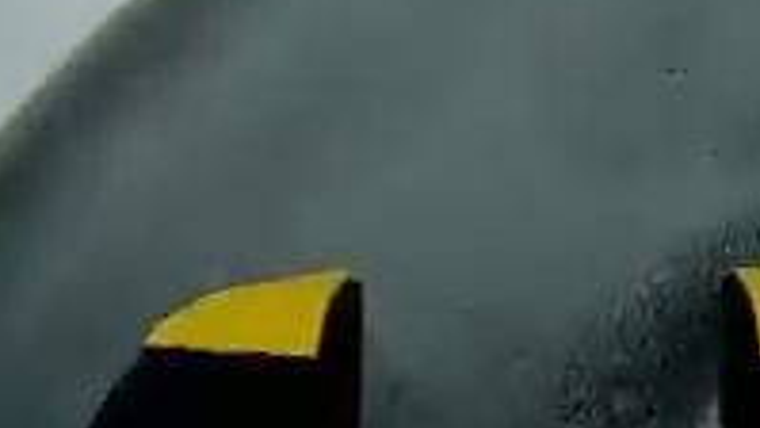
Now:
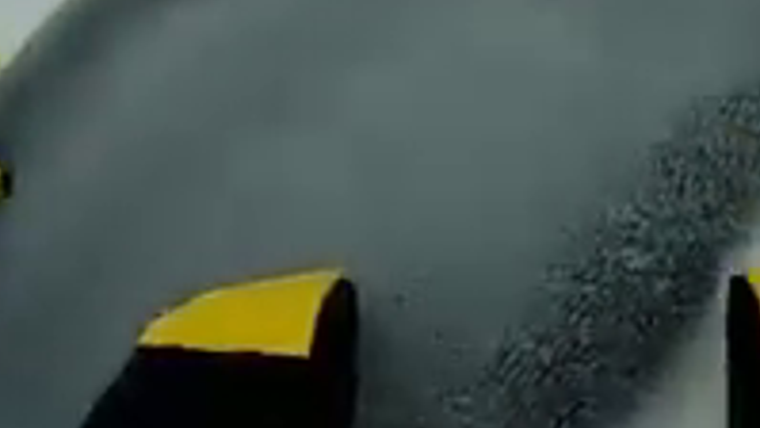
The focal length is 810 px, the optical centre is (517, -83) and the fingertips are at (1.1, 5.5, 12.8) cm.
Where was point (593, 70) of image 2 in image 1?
[594, 184]
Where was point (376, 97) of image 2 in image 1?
[378, 187]
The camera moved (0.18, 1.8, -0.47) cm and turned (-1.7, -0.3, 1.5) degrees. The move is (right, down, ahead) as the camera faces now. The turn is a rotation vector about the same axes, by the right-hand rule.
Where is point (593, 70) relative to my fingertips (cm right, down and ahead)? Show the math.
Same point in image 1: (594, 184)
Lens distortion: too large to triangulate
Estimated depth ≈ 14.2 cm
Right of the camera = (x - centre x) * depth / focal length = (593 - 517) * 14.2 / 810 = 1.3 cm
Down from the camera = (y - centre y) * depth / focal length = (70 - (-83)) * 14.2 / 810 = 2.7 cm
Offset = (right, down, depth) - fingertips = (1.3, 2.7, 14.2) - (1.1, 5.5, 12.8) = (0.2, -2.8, 1.4) cm
Would the fingertips close on that exact spot? no
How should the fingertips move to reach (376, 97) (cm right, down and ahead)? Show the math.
Same point in image 1: (378, 187)
Lens distortion: too large to triangulate
Estimated depth ≈ 15.4 cm
Right of the camera = (x - centre x) * depth / focal length = (376 - 517) * 15.4 / 810 = -2.7 cm
Down from the camera = (y - centre y) * depth / focal length = (97 - (-83)) * 15.4 / 810 = 3.4 cm
Offset = (right, down, depth) - fingertips = (-2.7, 3.4, 15.4) - (1.1, 5.5, 12.8) = (-3.8, -2.1, 2.6) cm
Would the fingertips close on that exact spot? no
